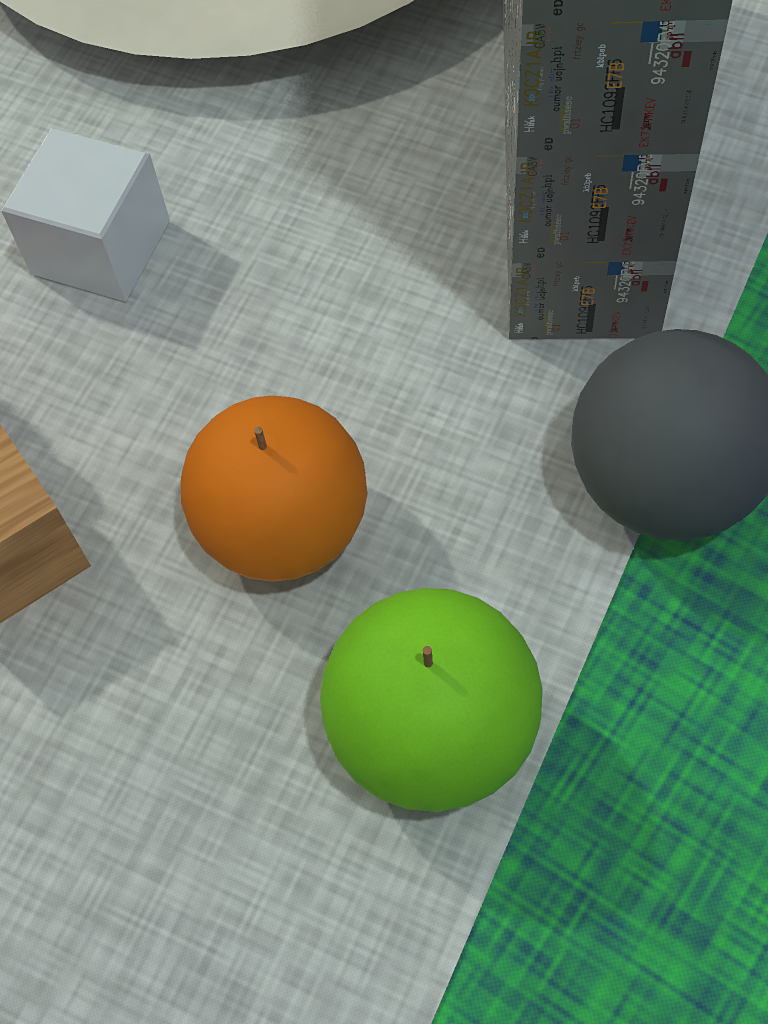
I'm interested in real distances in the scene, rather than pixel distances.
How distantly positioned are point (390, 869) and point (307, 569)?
95 millimetres

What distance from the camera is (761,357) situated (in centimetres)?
49.9

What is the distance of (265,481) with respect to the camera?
426 mm

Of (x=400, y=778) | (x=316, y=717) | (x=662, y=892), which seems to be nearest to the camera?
(x=400, y=778)

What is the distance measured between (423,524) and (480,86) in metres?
0.194

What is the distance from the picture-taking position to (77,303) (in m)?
0.525

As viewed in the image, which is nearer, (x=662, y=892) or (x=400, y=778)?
(x=400, y=778)

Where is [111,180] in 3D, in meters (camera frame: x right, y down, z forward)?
(-0.096, -0.117, 0.499)

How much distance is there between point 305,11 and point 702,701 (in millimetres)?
316

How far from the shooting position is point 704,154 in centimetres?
53.9

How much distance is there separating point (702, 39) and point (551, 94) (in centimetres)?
4.4

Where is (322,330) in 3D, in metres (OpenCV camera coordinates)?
(-0.022, -0.066, 0.513)

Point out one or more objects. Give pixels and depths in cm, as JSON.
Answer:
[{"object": "ball", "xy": [674, 435], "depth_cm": 41.5}]

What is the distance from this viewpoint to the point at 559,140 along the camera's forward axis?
1.351 ft

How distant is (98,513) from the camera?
485 millimetres

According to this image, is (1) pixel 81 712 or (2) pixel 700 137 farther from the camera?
(1) pixel 81 712

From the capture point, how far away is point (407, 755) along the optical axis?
38.8 cm

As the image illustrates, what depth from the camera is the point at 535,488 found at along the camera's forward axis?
0.479 m
